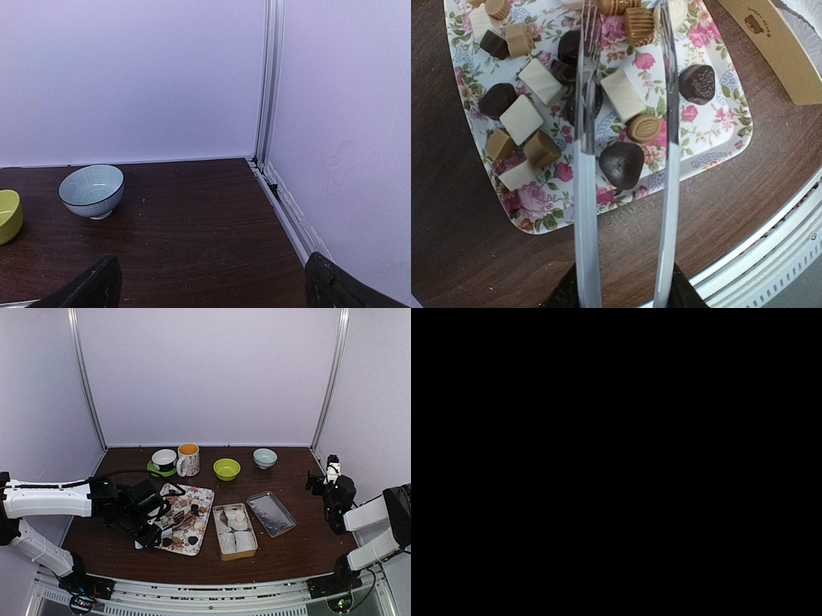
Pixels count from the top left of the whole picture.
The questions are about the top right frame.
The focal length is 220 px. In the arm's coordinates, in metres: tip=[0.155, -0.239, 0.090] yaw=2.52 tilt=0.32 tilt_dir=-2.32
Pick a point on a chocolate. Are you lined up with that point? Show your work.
Chocolate: at (622, 163)
Spot straight below the gripper: (619, 213)
Error right in the picture ~ 0.000 m
Error up in the picture ~ 0.044 m
Picture right, in the arm's axes = (cos(yaw), sin(yaw)) = (cos(2.52), sin(2.52)) = (-0.813, 0.582)
Picture up, in the arm's axes = (-sin(yaw), cos(yaw)) = (-0.582, -0.813)
Move = error right * picture right + error up * picture up = 0.000 * (-0.813, 0.582) + 0.044 * (-0.582, -0.813) = (-0.026, -0.036) m
Goal = tip + move = (0.155, -0.239) + (-0.026, -0.036) = (0.129, -0.275) m
Distance to move = sqrt((-0.026)**2 + (-0.036)**2) = 0.044 m
Lined up (within 0.02 m)? 0.044 >= 0.02, so no
